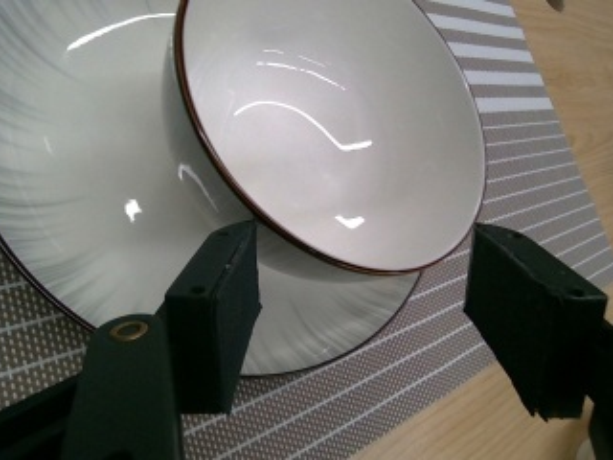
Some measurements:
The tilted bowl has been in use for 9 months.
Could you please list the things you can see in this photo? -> Bowl, wider dish, striped mat, wooden surface, gripper jaws
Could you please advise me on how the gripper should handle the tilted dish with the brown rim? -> Grip it gently by the rim and lift slowly, since it looks breakable and smooth.
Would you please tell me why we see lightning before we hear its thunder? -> Light travels much faster than sound, so the flash reaches us first.
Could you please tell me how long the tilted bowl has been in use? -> The tilted bowl has been in use for 9 months.
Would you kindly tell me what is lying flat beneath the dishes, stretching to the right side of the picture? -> A striped woven placemat
How far away does the white plate at <66, 192> sit from the point where this was shot (cm)? Leave out the unit. -> 14.2
Depth estimate for the point at <592, 311>, please. Give it in cm. Leave out the unit. -> 6.7
